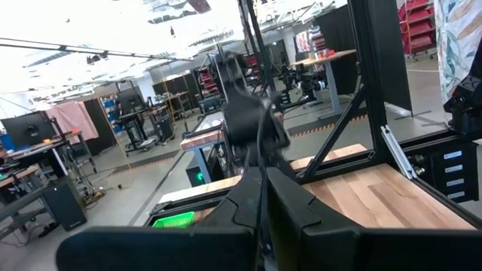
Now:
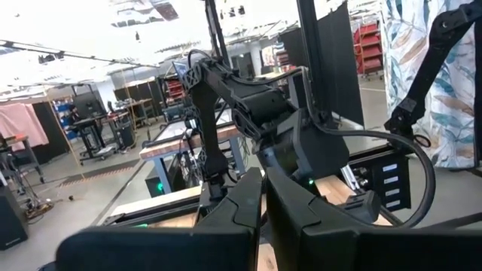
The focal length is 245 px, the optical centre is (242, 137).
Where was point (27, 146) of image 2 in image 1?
[81, 140]
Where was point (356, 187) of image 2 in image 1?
[413, 176]
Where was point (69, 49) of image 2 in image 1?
[112, 48]
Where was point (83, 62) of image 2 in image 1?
[124, 60]
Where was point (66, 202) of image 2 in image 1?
[116, 190]
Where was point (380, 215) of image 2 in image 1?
[444, 207]
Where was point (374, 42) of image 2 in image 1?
[424, 17]
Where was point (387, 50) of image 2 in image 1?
[442, 25]
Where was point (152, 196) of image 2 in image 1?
[193, 185]
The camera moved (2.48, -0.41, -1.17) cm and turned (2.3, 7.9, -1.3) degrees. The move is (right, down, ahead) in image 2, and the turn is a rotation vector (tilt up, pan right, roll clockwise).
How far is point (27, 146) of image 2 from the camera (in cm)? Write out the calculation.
Match in image 1: (81, 140)
Lens distortion: small
With the camera's turn undone = (81, 140) rotated by (-2.3, -7.9, 1.3) degrees = (27, 146)
Shift in x = 27 - 27 = 0 px, too small to triangulate
Depth by eye ≈ 445.2 cm
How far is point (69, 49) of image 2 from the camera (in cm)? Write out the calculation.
Match in image 1: (112, 48)
Lens distortion: small
With the camera's turn undone = (112, 48) rotated by (-2.3, -7.9, 1.3) degrees = (70, 48)
Shift in x = 70 - 69 = 1 px, too small to triangulate
Depth by eye ≈ 444.7 cm
